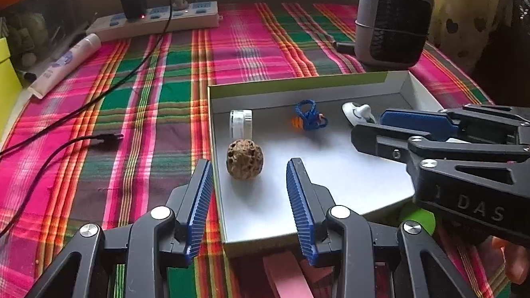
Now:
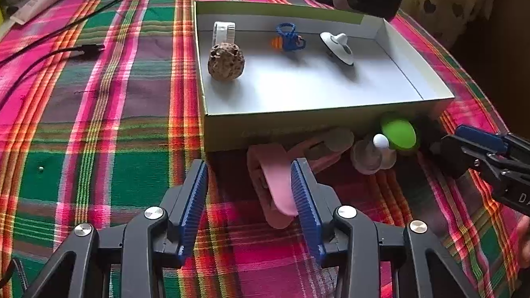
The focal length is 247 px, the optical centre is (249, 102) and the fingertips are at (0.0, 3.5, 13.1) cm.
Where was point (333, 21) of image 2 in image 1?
[356, 85]
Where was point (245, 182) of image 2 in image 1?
[263, 283]
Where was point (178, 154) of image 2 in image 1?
[202, 260]
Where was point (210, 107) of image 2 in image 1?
[229, 225]
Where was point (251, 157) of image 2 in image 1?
[268, 266]
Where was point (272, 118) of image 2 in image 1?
[288, 237]
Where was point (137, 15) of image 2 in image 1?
[153, 93]
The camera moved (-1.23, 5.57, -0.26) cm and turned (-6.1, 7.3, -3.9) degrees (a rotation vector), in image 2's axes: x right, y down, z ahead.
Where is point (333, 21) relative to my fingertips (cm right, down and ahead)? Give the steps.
Same point in image 1: (356, 85)
Lens distortion: too large to triangulate
Estimated depth: about 26.9 cm
Right of the camera: about 10.0 cm
Down from the camera: about -9.7 cm
Offset = (right, down, depth) - fingertips = (10.0, -9.7, 26.9) - (0.0, 3.5, 13.1) = (10.0, -13.2, 13.8) cm
Between the fingers? no
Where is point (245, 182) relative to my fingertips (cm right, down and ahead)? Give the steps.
Same point in image 1: (263, 283)
Lens distortion: too large to triangulate
Estimated depth: about 14.4 cm
Right of the camera = (x - centre x) * depth / focal length = (245 - 249) * 14.4 / 247 = -0.2 cm
Down from the camera = (y - centre y) * depth / focal length = (182 - 102) * 14.4 / 247 = 4.7 cm
Offset = (right, down, depth) - fingertips = (-0.2, 4.7, 14.4) - (0.0, 3.5, 13.1) = (-0.2, 1.2, 1.3) cm
Between the fingers? maybe
